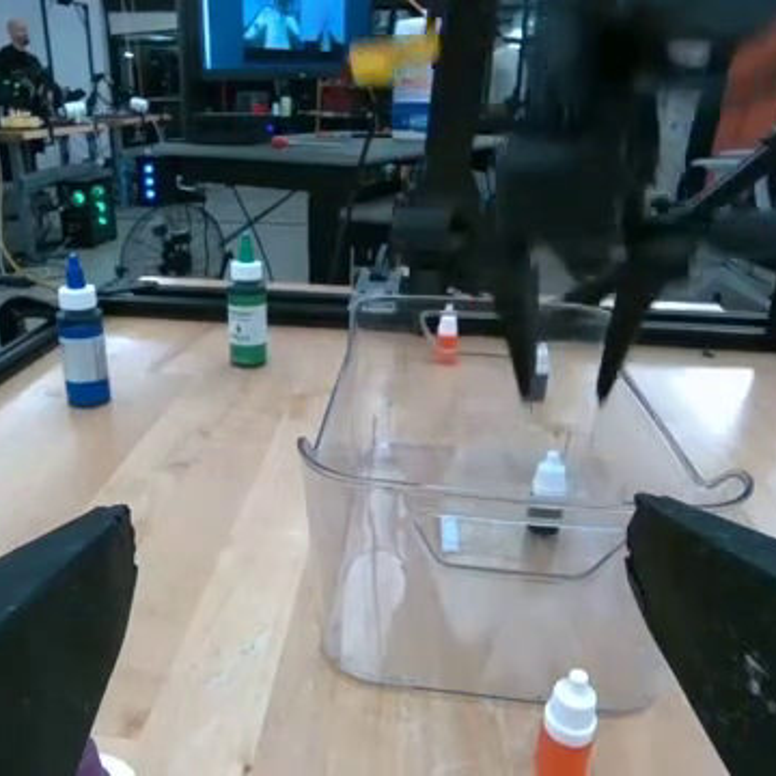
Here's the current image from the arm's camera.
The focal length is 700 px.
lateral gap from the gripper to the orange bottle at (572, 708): 77mm to the right
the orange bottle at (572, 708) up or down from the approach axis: down
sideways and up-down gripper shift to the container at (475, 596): 55mm to the right, then 115mm down
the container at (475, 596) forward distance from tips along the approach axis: 138mm
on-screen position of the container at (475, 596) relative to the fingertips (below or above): below
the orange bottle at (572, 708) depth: 234mm
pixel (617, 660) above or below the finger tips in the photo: below
